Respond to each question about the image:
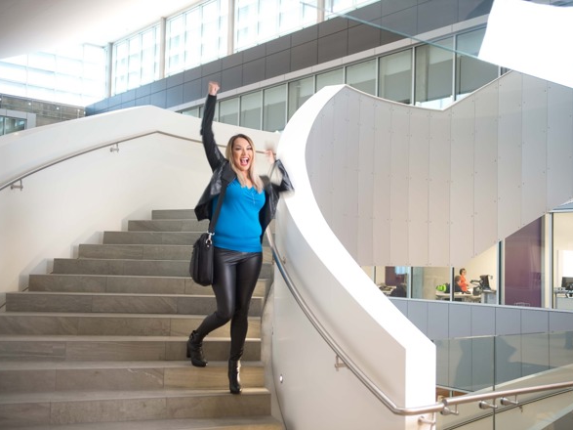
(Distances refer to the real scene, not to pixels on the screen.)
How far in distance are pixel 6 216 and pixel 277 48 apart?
563 inches

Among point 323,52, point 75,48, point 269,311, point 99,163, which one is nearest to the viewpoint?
point 269,311

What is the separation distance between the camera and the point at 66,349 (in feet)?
13.7

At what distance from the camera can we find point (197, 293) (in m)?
5.19

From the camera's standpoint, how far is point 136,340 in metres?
4.27

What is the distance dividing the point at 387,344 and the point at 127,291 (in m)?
3.01

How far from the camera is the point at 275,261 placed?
4.11 m

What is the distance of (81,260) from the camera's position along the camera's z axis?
18.1ft

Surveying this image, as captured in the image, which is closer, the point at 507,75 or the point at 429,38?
the point at 429,38

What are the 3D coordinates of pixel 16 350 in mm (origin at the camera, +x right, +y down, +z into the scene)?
(-1824, 912, 4139)

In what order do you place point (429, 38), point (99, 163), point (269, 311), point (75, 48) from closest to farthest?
point (429, 38) < point (269, 311) < point (99, 163) < point (75, 48)

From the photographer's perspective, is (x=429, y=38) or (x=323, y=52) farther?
(x=323, y=52)

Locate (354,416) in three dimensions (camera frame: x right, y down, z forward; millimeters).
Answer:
(346, 1021, 3108)

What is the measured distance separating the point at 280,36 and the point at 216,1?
5.46m

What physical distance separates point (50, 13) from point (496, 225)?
7.59m

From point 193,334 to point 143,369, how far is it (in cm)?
39

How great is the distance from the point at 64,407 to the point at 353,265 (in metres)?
1.88

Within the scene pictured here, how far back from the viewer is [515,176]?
942cm

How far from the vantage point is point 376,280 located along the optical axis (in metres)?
15.2

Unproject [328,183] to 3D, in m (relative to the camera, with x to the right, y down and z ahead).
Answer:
(0.56, -0.42, 8.16)

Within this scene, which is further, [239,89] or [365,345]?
[239,89]

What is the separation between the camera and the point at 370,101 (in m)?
8.88

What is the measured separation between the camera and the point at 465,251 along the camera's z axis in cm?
967
